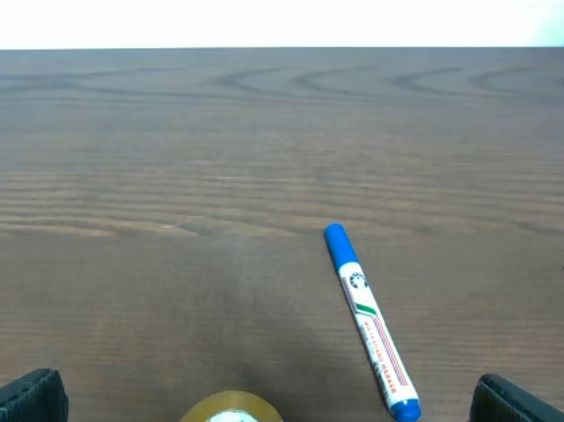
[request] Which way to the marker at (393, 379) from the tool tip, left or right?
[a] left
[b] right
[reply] [b]
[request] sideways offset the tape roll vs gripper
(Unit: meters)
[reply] left 0.015 m
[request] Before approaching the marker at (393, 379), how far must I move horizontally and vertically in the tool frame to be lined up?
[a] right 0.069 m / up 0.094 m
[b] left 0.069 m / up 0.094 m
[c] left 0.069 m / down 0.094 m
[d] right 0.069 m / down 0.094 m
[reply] [d]
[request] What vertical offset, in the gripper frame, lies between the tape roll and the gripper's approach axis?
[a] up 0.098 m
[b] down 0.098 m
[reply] [b]
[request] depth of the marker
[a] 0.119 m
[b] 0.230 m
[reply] [b]
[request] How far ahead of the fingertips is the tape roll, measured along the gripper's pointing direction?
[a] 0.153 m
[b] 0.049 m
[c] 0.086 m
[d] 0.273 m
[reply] [c]
